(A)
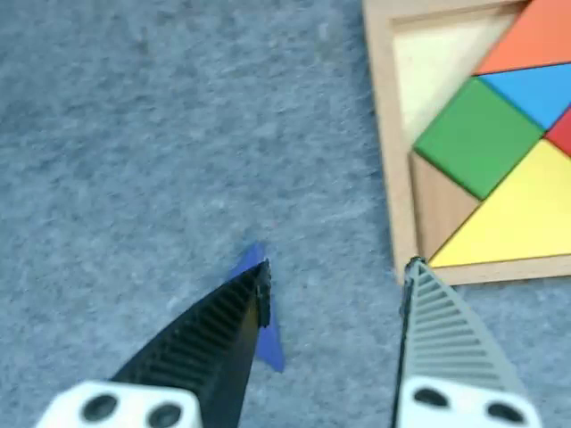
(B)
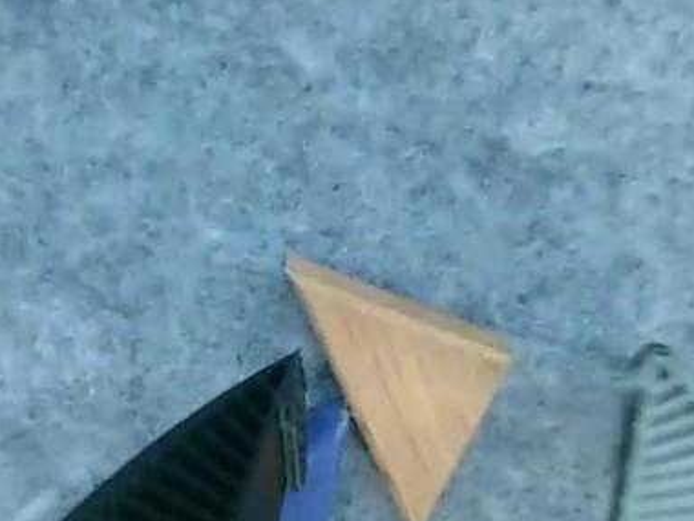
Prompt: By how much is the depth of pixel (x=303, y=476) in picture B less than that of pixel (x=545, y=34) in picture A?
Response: 0.028m

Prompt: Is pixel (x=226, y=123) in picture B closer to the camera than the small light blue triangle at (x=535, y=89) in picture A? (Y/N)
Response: Y

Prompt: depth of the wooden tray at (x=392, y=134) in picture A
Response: 0.162m

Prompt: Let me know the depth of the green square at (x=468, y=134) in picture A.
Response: 0.158m

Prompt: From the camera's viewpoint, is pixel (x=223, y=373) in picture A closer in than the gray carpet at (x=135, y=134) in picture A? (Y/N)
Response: Y

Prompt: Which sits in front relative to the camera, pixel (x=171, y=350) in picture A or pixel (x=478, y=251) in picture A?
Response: pixel (x=171, y=350) in picture A

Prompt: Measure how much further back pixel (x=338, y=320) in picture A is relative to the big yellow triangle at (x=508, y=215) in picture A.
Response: 0.026m

